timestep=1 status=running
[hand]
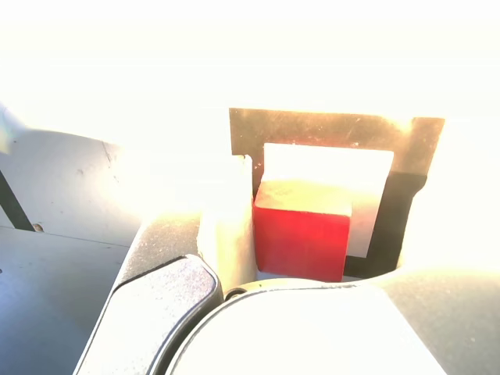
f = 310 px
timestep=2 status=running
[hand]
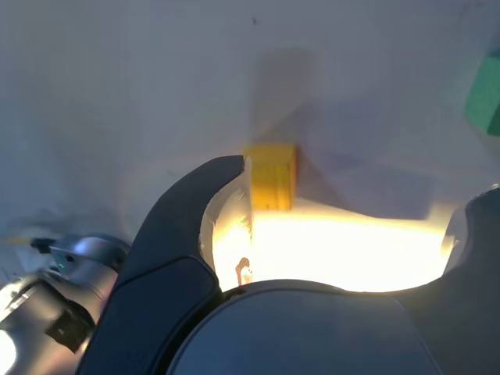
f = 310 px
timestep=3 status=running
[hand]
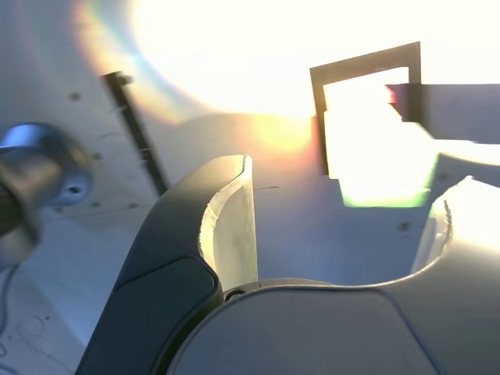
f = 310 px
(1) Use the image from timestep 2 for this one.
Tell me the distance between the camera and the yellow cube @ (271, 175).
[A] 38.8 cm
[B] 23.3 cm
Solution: [B]
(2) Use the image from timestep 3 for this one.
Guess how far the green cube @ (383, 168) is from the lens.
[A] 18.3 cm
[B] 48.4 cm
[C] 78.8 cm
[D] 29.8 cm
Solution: [D]
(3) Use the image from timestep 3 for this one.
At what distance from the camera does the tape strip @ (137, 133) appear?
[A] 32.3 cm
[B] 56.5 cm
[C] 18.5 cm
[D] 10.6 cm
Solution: [A]
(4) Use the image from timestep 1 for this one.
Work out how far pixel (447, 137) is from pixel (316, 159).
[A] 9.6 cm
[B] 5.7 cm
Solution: [B]
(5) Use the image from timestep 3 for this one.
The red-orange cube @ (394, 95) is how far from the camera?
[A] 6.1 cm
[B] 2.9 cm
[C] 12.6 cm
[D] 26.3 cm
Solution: [D]
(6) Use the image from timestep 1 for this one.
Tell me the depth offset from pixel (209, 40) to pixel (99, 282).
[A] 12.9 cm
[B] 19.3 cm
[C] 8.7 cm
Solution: [A]
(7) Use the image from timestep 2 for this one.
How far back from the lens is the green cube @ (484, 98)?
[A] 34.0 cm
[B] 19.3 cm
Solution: [B]
